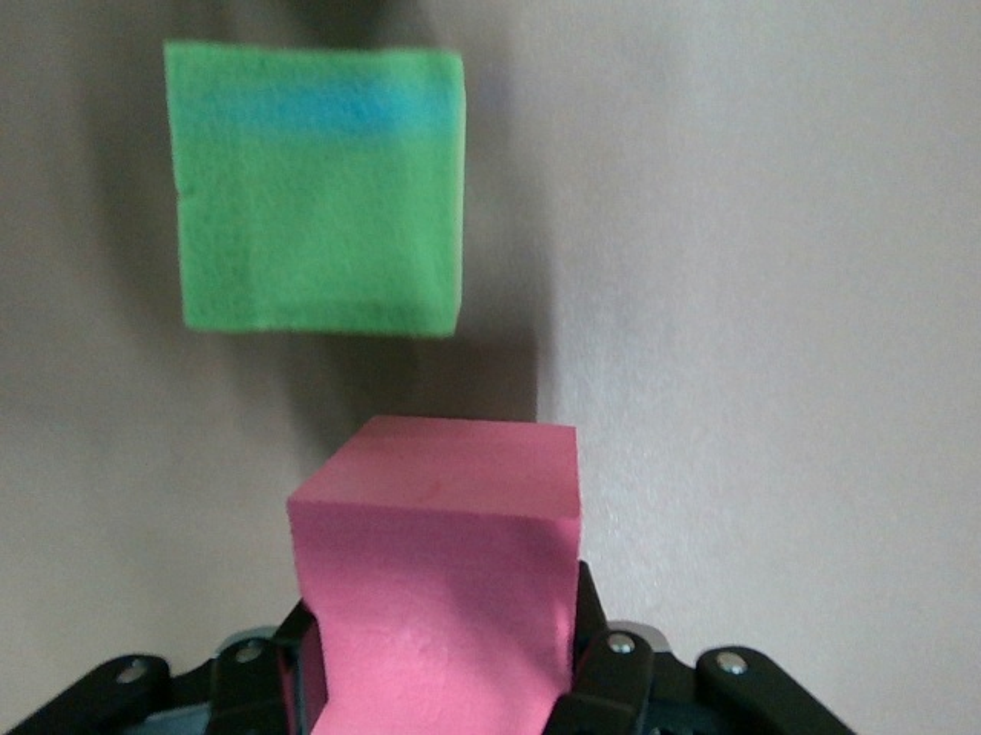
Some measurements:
### width check, the green block at (318, 160) vs 10 cm: is it wider
(yes/no)
no

